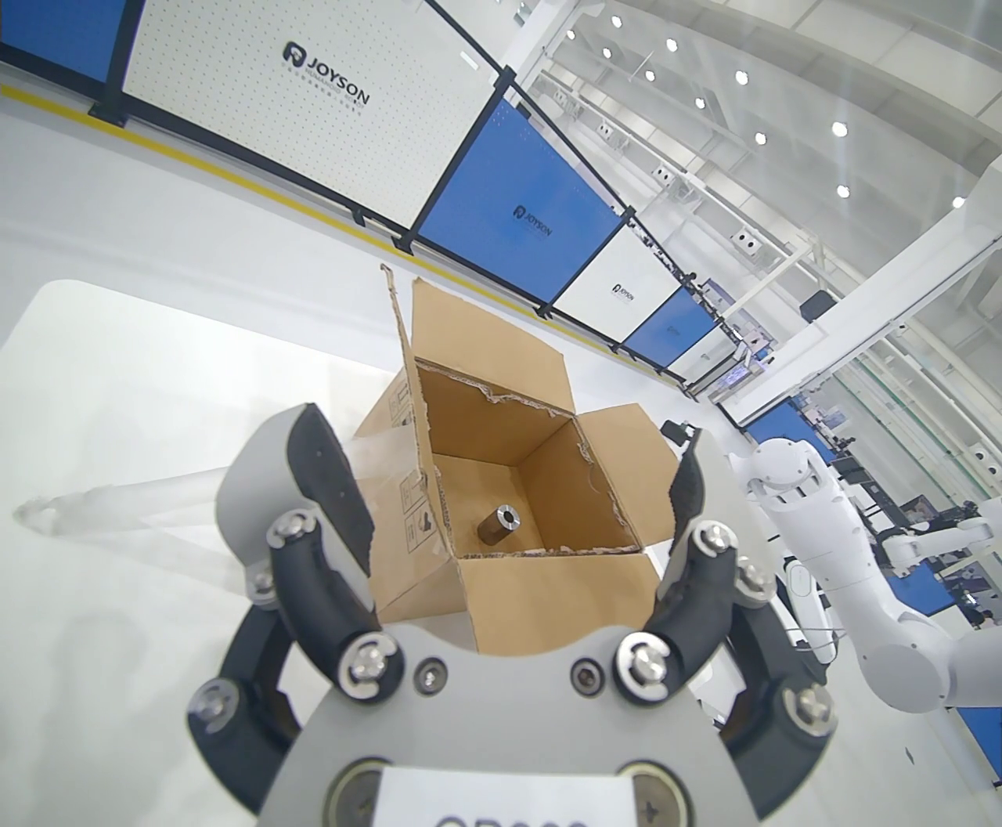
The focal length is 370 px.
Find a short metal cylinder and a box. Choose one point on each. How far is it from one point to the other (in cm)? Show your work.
Short metal cylinder: at (502, 521), depth: about 51.0 cm
Box: at (481, 400), depth: about 51.3 cm
Gap across the image: about 16.7 cm
Depth gap = 51.3 - 51.0 = 0.3 cm
Distance = sqrt(gap across the image^2 + depth gap^2) = sqrt(16.7^2 + 0.3^2) = 16.7 cm
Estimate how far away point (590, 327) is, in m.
3.85
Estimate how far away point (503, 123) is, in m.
2.10
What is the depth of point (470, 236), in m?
2.61
